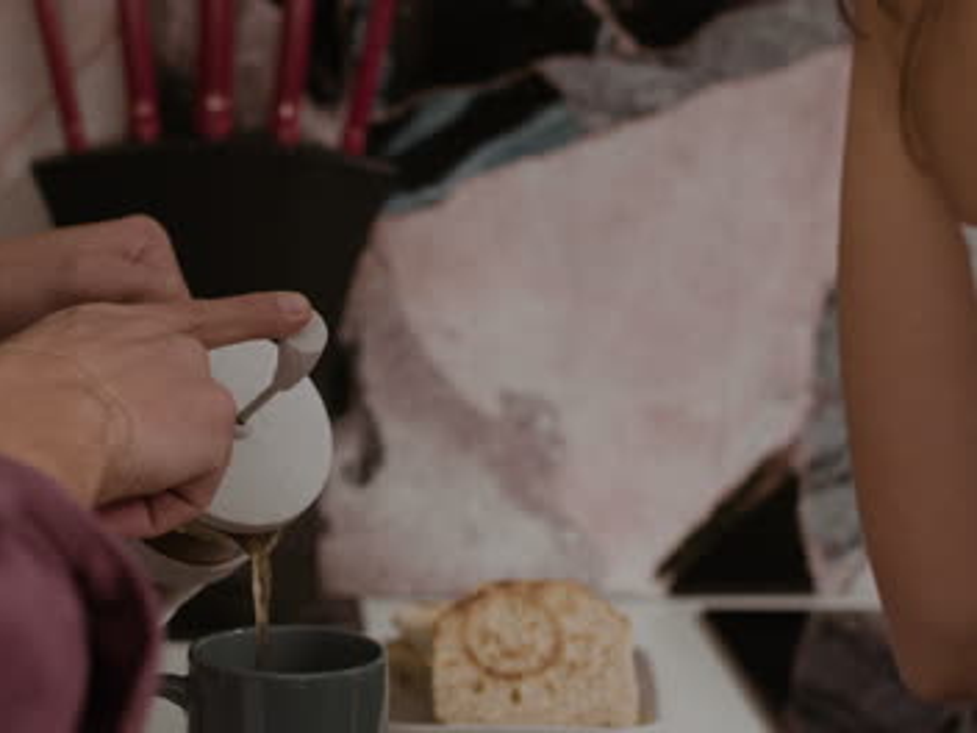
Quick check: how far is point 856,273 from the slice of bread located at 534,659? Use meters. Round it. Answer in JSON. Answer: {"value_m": 0.3}
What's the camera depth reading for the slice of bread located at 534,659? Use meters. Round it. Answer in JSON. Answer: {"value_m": 1.3}
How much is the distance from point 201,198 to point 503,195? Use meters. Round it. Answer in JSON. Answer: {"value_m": 0.2}
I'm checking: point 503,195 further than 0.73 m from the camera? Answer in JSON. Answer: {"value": true}
